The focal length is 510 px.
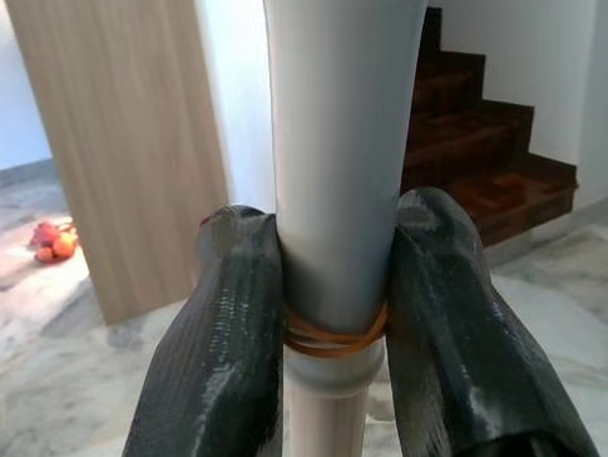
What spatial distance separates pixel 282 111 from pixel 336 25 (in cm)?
1.5

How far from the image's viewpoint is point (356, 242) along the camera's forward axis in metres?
0.081

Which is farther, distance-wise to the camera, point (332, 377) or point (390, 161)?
point (332, 377)

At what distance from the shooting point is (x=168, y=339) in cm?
6.7

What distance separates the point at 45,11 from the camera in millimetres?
1102

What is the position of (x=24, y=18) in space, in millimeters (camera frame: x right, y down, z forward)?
(-618, -464, 1087)

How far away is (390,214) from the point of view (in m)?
0.082

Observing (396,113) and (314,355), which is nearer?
(396,113)

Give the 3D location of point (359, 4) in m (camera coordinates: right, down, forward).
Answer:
(0.007, -0.028, 0.061)

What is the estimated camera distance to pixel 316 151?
0.073 m

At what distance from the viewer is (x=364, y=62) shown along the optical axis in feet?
0.215

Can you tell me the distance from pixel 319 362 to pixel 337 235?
2.8cm

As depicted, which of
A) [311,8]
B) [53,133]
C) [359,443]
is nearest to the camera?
[311,8]

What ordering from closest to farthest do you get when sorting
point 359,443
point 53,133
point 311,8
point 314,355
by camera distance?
point 311,8
point 314,355
point 359,443
point 53,133

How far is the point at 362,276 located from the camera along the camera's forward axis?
8.4cm

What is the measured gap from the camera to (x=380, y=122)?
0.071 m

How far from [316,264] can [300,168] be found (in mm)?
16

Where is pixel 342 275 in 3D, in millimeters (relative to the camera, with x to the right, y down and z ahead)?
(6, 7, 83)

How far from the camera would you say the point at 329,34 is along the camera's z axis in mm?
63

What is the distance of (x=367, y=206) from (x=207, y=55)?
1296 mm

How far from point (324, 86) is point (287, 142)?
11 millimetres

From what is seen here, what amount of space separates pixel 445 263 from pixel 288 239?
0.97 inches
